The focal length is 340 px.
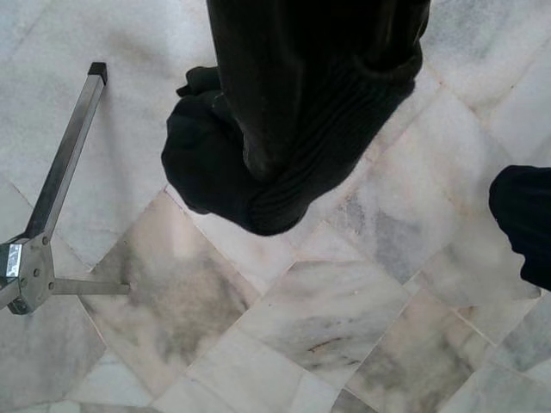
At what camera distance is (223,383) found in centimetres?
82.0

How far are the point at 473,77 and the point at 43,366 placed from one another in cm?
107.6

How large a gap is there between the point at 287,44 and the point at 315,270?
70.3 cm

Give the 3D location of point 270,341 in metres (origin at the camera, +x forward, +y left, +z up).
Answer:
(0.799, 0.014, -0.303)

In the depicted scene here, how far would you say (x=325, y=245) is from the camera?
2.417 feet

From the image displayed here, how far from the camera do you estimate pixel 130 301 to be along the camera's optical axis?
2.365 ft

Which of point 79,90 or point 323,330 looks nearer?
point 79,90

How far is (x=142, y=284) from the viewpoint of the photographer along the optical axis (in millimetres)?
712

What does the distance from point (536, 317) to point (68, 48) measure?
1.190 metres

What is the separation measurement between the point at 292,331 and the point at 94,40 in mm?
696

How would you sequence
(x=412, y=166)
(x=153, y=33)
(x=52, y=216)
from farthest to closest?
1. (x=412, y=166)
2. (x=153, y=33)
3. (x=52, y=216)

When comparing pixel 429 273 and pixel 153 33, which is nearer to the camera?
pixel 153 33

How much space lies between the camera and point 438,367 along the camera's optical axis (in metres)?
0.894

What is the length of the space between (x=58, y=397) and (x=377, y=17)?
98.4 cm

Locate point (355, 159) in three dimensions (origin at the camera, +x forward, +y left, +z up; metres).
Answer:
(0.085, -0.019, 0.013)

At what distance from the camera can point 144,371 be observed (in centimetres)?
78.0

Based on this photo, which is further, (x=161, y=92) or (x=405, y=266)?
(x=405, y=266)

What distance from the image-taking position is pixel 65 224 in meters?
0.653

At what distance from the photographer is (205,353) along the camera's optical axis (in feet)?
2.580

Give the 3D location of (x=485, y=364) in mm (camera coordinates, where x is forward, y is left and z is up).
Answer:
(911, -557, -410)

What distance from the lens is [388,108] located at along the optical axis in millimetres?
82

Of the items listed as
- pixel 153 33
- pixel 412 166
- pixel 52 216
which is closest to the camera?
pixel 52 216

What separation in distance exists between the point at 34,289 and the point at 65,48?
16.27 inches
